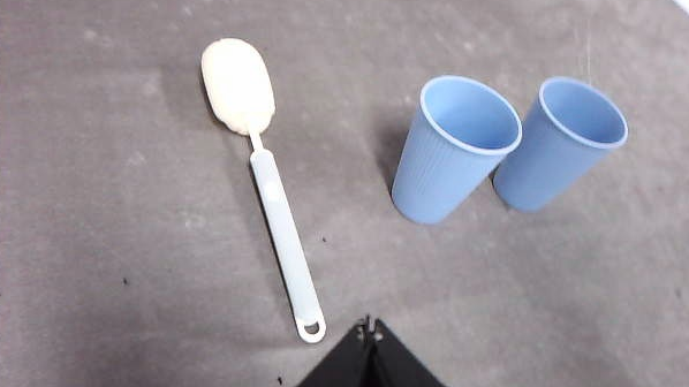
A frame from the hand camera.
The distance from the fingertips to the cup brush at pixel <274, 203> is 273 mm.
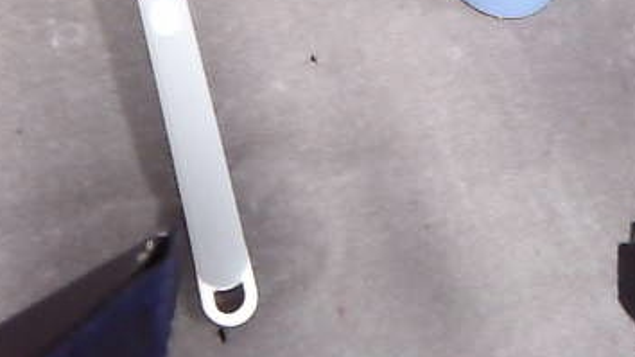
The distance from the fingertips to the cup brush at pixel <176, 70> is 202 mm.
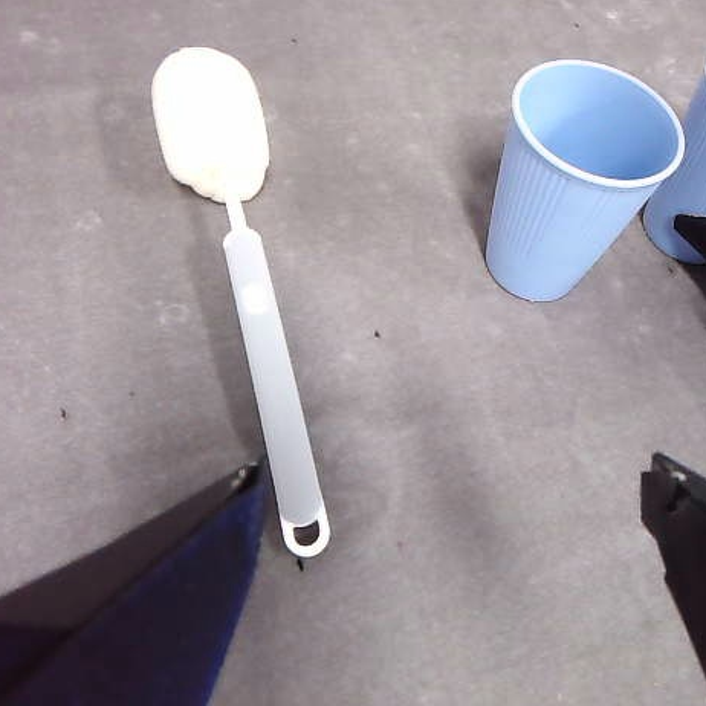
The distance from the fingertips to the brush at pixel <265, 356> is 202 mm.
